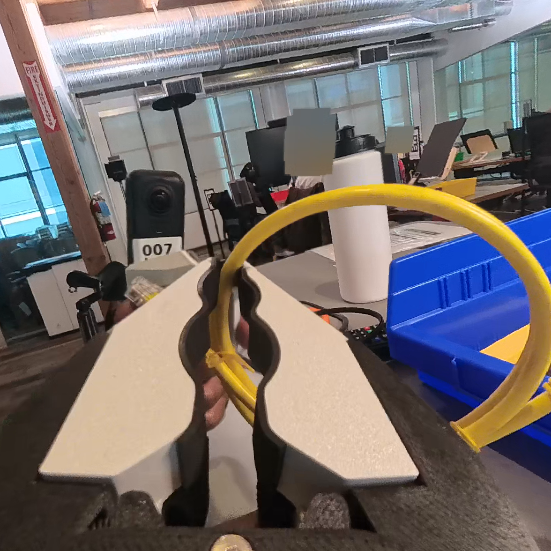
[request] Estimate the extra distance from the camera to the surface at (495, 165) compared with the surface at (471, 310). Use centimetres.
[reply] 402.7 centimetres
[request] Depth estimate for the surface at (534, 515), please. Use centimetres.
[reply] 19.5 centimetres
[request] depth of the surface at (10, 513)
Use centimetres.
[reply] 5.1 centimetres
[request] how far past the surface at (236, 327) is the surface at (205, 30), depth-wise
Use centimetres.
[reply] 436.5 centimetres
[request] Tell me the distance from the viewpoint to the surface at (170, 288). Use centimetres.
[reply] 11.1 centimetres
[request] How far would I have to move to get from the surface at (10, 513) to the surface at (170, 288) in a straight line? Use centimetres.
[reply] 6.9 centimetres
